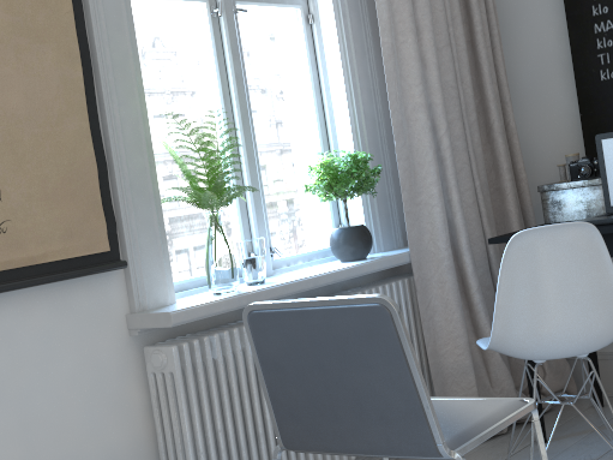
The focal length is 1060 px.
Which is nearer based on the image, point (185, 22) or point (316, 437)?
point (316, 437)

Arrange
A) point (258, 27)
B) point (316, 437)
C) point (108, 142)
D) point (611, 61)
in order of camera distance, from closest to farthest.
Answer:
point (316, 437), point (108, 142), point (258, 27), point (611, 61)

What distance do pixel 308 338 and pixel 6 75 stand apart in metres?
1.10

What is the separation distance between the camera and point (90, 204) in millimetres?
2941

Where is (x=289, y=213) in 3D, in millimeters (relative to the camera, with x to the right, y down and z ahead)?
(-61, -61, 3870)

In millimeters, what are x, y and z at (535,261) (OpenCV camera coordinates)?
(676, 92, 3154)

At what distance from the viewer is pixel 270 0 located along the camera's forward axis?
12.7 feet

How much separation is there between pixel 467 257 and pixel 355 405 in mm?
1765

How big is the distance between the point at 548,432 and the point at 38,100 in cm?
228

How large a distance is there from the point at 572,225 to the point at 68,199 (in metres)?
1.44

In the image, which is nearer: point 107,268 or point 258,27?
point 107,268

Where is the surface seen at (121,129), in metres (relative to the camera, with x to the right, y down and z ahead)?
(-0.54, -0.29, 3.08)

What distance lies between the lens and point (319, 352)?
2317 mm

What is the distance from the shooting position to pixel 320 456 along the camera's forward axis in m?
3.45

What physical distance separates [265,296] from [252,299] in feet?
0.21

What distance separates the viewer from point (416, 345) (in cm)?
395

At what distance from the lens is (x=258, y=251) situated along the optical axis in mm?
3387

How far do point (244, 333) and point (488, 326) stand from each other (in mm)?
1168

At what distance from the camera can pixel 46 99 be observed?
112 inches

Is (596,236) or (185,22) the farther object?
(185,22)

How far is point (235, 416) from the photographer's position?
10.4ft

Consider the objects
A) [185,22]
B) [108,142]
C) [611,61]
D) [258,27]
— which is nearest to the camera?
[108,142]

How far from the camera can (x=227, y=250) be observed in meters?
3.24
